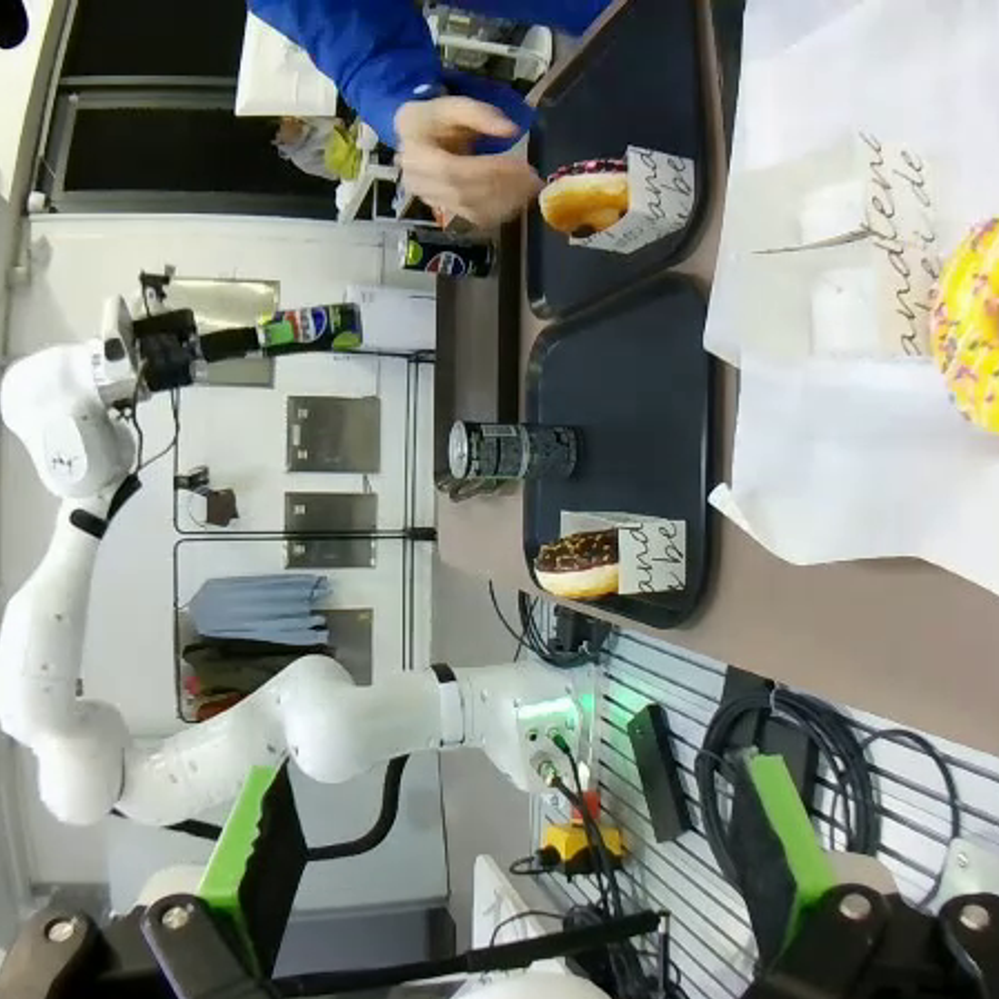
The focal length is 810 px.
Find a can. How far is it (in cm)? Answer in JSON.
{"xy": [486, 450], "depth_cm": 70.6}
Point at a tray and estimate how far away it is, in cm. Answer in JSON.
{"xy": [624, 377], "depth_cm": 65.8}
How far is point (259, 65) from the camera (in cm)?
285.0
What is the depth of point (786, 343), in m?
0.416
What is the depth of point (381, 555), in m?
4.273
